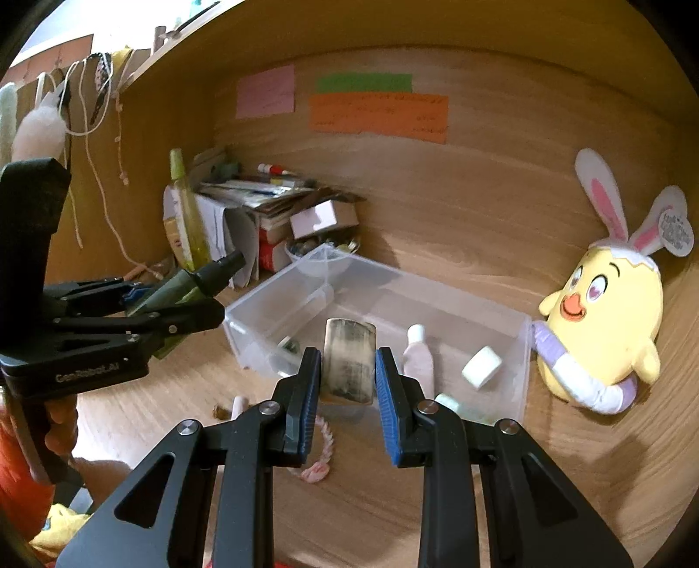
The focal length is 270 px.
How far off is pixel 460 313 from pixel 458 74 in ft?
0.948

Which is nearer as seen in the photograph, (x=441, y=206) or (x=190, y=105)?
(x=441, y=206)

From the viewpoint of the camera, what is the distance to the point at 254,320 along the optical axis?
261mm

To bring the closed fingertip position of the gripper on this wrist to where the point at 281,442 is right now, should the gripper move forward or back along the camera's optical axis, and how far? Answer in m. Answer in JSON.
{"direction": "back", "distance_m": 0.062}

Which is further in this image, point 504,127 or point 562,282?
point 562,282

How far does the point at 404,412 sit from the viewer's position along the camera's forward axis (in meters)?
0.077

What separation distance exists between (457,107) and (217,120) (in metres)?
0.469

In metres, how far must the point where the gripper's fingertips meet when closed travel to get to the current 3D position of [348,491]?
0.130

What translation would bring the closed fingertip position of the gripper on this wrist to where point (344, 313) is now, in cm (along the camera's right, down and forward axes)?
(-0.1, -0.6, 21.8)

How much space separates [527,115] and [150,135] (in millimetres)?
593

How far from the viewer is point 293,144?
396 millimetres

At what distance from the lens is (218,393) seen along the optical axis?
0.243 metres

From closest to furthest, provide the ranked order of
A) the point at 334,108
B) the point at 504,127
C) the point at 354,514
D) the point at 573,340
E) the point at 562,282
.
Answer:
the point at 354,514, the point at 573,340, the point at 504,127, the point at 562,282, the point at 334,108

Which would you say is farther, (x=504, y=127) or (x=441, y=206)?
(x=441, y=206)

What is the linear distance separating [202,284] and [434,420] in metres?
0.156

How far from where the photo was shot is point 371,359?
119 millimetres

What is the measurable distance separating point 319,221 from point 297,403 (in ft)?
0.994

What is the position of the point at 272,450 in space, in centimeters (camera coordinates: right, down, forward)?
(-2.0, 4.5, 6.5)

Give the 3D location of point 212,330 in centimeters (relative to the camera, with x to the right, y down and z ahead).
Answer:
(-17.1, 5.2, 31.8)

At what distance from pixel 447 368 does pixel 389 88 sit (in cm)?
35.4

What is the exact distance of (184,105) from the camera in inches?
14.67

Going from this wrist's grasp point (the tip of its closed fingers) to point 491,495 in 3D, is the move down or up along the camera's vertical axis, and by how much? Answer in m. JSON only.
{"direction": "down", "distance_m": 0.019}

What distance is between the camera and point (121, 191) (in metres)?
0.336

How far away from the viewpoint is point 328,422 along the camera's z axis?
0.736 feet

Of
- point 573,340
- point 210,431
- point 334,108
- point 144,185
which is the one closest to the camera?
point 210,431

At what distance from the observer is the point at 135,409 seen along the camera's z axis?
0.207 m

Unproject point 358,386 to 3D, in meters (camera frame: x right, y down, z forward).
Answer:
(0.006, 0.042, 0.113)
